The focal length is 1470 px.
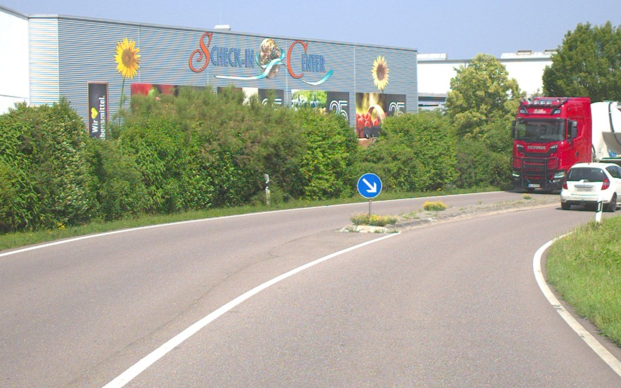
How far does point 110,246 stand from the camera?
26084mm

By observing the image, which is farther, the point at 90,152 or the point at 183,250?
the point at 90,152

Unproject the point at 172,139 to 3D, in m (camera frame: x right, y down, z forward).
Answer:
(-3.61, -1.42, 38.25)

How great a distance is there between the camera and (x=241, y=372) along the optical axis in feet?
36.1

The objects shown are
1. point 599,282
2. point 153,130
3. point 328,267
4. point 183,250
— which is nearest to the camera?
point 599,282

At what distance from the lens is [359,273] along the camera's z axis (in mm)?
21932

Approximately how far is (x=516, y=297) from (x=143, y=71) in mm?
42590

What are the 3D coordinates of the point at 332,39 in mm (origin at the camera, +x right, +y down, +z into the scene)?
(1086, -7560, 72100)

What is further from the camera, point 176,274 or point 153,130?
point 153,130

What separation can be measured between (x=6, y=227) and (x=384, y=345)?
1596cm

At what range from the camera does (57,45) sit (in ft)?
185

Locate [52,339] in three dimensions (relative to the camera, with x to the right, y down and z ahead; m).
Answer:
(-2.27, 1.28, 12.93)

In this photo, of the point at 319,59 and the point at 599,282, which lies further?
the point at 319,59

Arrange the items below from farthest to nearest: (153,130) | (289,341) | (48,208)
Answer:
1. (153,130)
2. (48,208)
3. (289,341)

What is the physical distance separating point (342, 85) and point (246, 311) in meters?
57.6

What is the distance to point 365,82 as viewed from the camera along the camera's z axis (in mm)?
74402

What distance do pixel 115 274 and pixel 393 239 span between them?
11.9 m

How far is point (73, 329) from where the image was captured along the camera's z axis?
13.7m

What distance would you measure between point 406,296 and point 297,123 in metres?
27.7

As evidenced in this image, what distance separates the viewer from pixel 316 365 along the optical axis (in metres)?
11.7

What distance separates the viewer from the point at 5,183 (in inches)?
1088

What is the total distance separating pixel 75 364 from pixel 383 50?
65.5m

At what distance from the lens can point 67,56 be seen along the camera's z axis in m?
56.3
